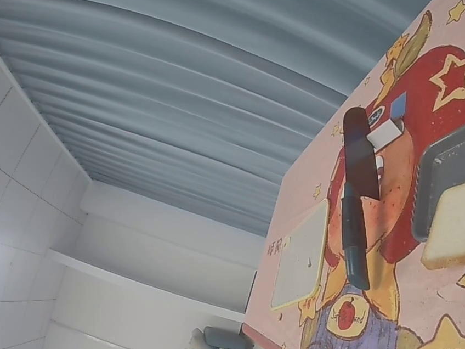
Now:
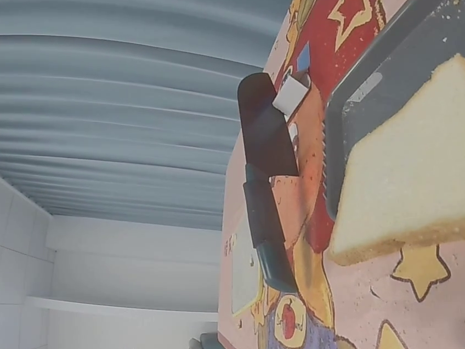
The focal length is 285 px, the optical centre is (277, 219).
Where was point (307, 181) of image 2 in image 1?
[388, 207]
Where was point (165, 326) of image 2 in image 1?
[174, 310]
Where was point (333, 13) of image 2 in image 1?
[435, 78]
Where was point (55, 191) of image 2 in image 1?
[102, 157]
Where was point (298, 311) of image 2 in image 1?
[359, 307]
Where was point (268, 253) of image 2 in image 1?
[355, 255]
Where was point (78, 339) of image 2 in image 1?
[88, 302]
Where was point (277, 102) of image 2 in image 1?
[371, 136]
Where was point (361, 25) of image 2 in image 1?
[460, 99]
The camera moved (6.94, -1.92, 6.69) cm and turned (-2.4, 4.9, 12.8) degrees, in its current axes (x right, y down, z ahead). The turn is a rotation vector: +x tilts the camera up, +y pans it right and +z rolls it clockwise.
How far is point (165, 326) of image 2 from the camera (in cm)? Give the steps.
Match in image 1: (174, 310)
Lens distortion: too large to triangulate
Depth by eye ≈ 342.1 cm
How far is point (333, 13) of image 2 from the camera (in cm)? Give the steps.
Match in image 1: (435, 78)
Lens distortion: too large to triangulate
Depth by eye ≈ 24.8 cm
